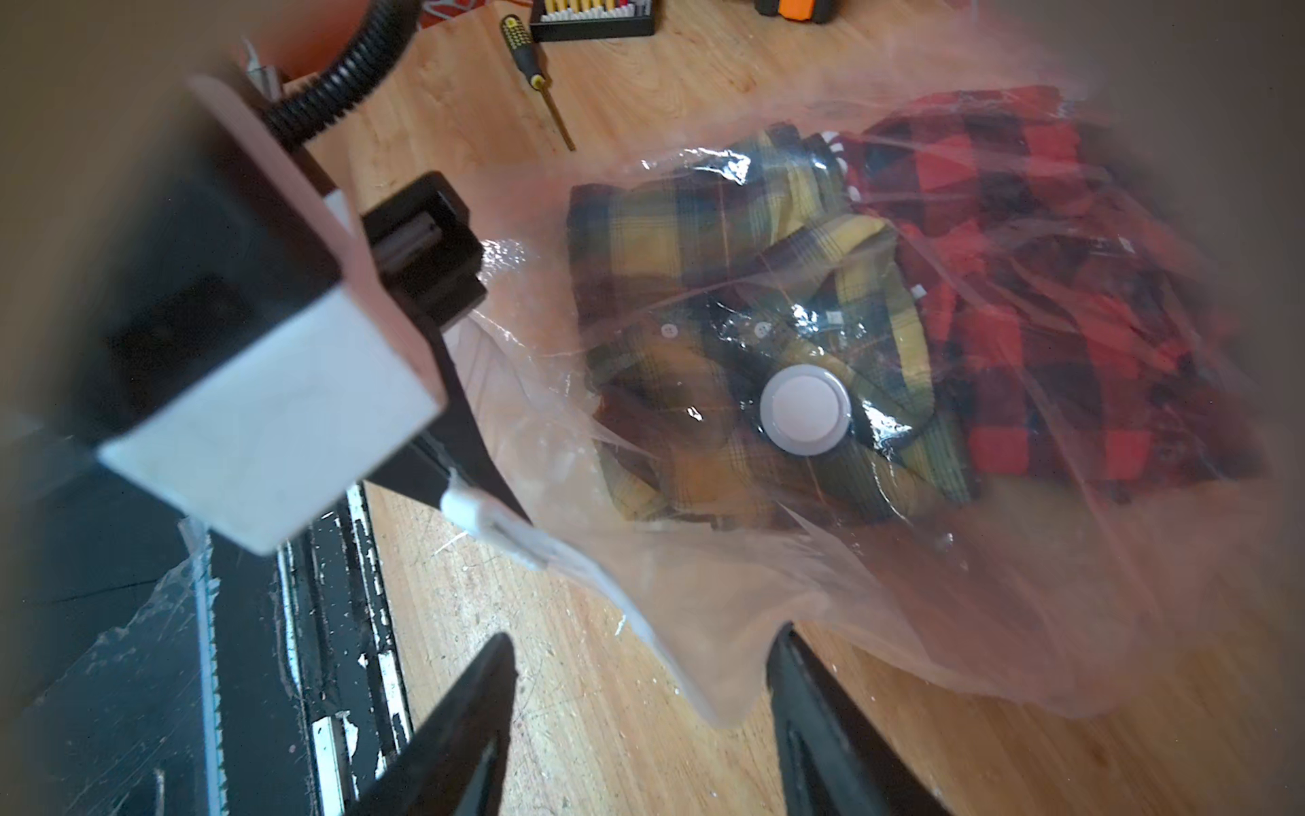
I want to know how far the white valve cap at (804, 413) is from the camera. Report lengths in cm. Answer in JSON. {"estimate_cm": 31.9}
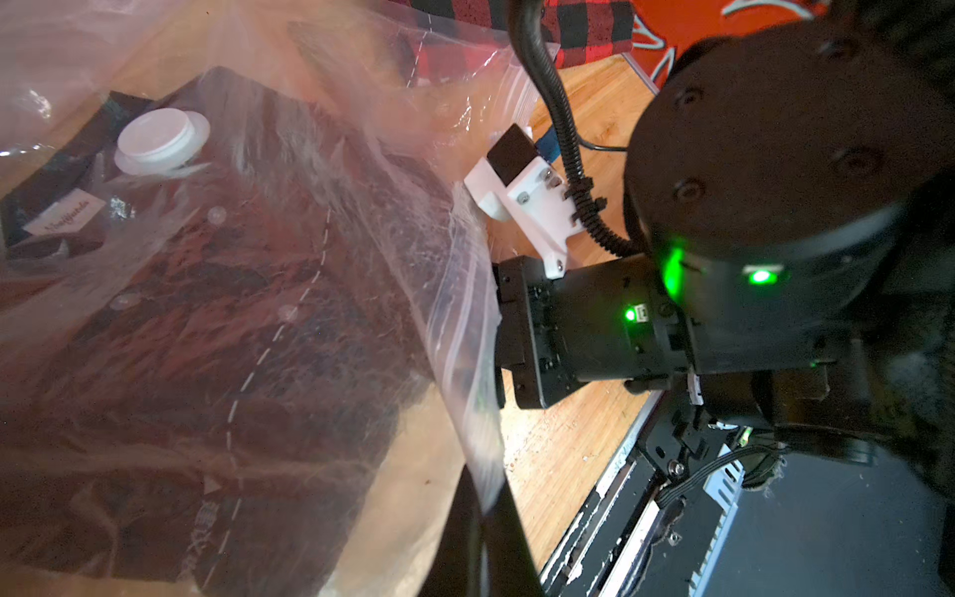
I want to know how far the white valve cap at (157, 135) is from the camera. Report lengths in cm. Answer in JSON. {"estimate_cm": 21.1}
